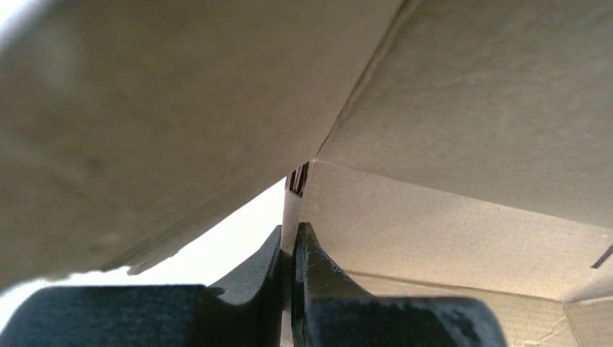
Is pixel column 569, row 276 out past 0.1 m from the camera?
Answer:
yep
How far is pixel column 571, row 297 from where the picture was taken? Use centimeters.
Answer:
Around 20.1 cm.
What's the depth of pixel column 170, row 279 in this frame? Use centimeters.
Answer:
Close to 19.0 cm.
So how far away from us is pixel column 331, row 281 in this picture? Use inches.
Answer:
It's about 3.3 in away.
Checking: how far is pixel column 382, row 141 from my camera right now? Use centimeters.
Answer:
12.6 cm or so.
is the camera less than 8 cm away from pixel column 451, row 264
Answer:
nope
